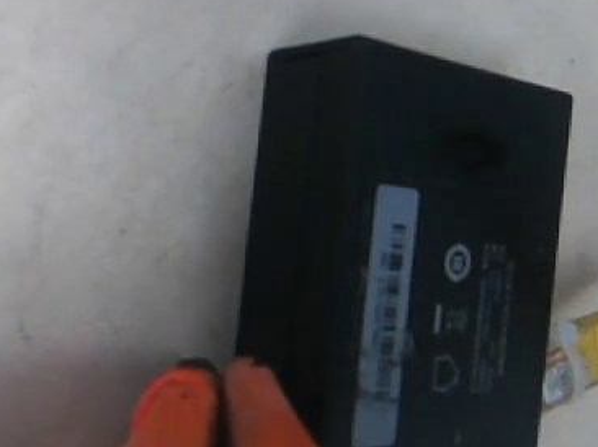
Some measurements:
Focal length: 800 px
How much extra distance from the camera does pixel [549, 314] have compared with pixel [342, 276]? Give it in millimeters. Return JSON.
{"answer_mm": 29}
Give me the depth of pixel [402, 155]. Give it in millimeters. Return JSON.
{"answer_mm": 124}
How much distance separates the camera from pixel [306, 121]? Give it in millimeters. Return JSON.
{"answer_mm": 126}
